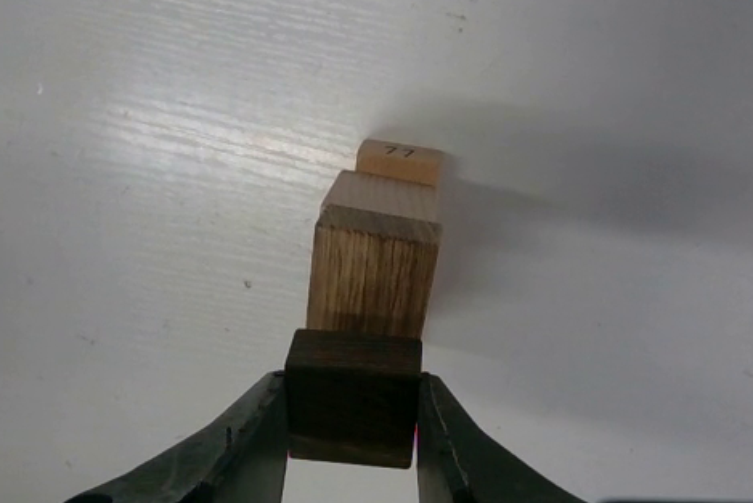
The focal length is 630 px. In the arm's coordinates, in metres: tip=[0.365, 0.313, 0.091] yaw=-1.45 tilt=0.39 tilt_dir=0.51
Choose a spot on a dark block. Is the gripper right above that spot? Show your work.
Dark block: at (350, 381)
Spot straight below the gripper: (353, 388)
Error right in the image ~ 0.001 m
Error up in the image ~ 0.008 m
Image right, in the arm's axes = (cos(yaw), sin(yaw)) = (cos(-1.45), sin(-1.45)) = (0.121, -0.993)
Image up, in the arm's axes = (-sin(yaw), cos(yaw)) = (0.993, 0.121)
Move = error right * image right + error up * image up = 0.001 * (0.121, -0.993) + 0.008 * (0.993, 0.121) = (0.008, 0.000) m
Goal = tip + move = (0.365, 0.313) + (0.008, 0.000) = (0.373, 0.313) m
Length of the move = sqrt(0.008**2 + 0.000**2) = 0.008 m
Lined up (within 0.02 m)? 0.008 < 0.02, so yes
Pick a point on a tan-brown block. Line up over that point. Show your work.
Tan-brown block: at (386, 159)
Spot straight below the gripper: (353, 388)
Error right in the image ~ -0.001 m
Error up in the image ~ 0.037 m
Image right, in the arm's axes = (cos(yaw), sin(yaw)) = (cos(-1.45), sin(-1.45)) = (0.121, -0.993)
Image up, in the arm's axes = (-sin(yaw), cos(yaw)) = (0.993, 0.121)
Move = error right * image right + error up * image up = -0.001 * (0.121, -0.993) + 0.037 * (0.993, 0.121) = (0.037, 0.005) m
Goal = tip + move = (0.365, 0.313) + (0.037, 0.005) = (0.402, 0.318) m
Length of the move = sqrt(0.037**2 + 0.005**2) = 0.037 m
Lined up already (within 0.02 m)? 0.037 >= 0.02, so no
